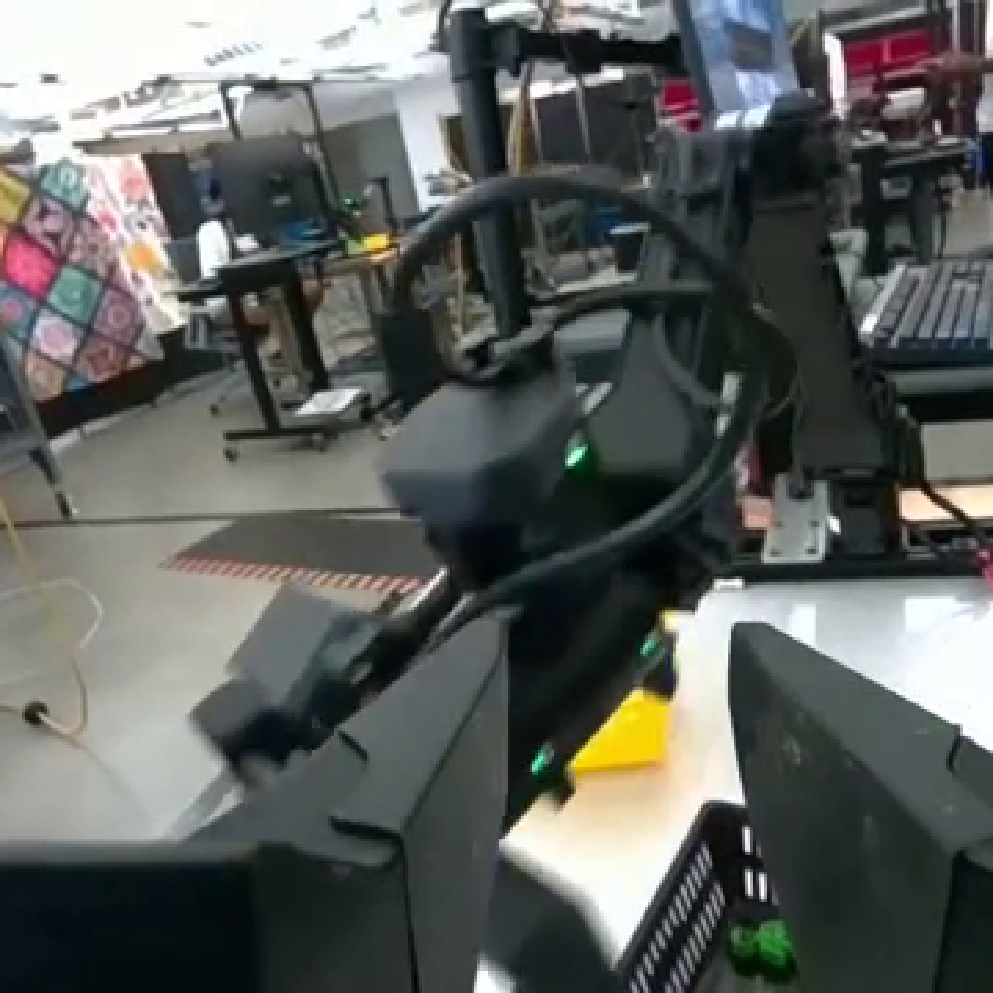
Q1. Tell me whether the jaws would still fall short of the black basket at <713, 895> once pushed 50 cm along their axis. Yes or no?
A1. no

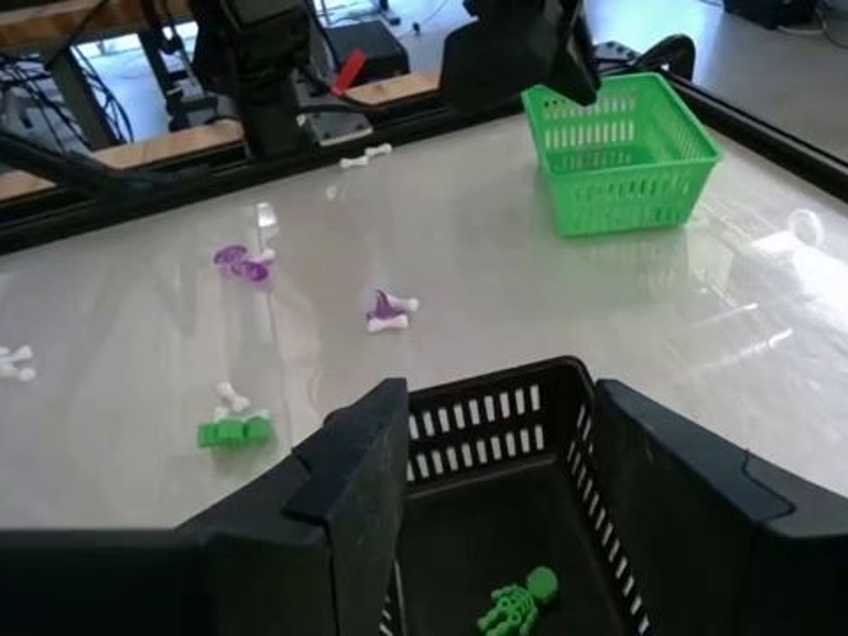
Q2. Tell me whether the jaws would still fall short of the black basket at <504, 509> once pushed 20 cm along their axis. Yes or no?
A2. no

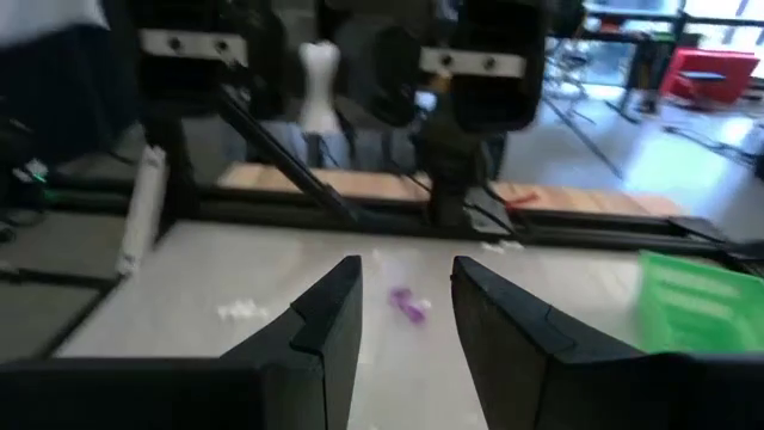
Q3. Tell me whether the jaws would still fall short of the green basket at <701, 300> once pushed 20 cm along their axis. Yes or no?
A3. yes

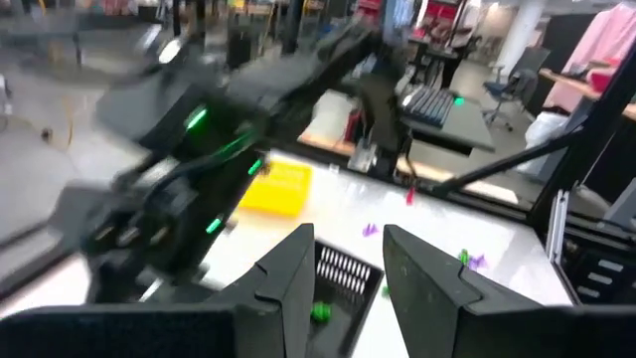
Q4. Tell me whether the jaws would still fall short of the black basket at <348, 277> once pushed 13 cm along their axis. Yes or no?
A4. yes

